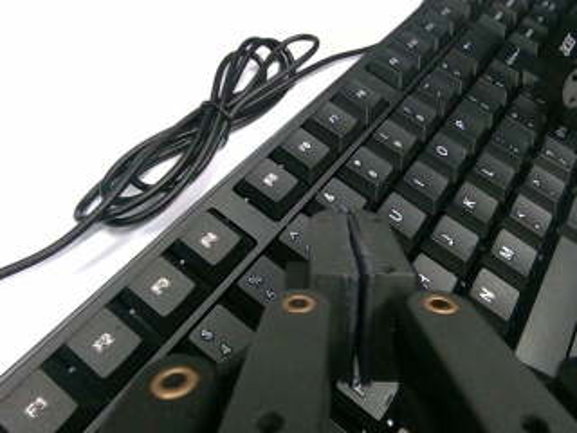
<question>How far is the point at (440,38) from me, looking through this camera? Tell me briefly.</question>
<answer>I'd say 185 mm.</answer>
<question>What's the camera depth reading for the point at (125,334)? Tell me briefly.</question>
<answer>Depth: 103 mm.</answer>
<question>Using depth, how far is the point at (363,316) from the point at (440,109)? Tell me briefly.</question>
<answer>They're about 118 mm apart.</answer>
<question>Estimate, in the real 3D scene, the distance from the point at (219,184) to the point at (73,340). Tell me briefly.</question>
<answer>61 mm</answer>
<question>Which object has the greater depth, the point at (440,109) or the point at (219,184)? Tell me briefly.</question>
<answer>Farther: the point at (440,109)</answer>
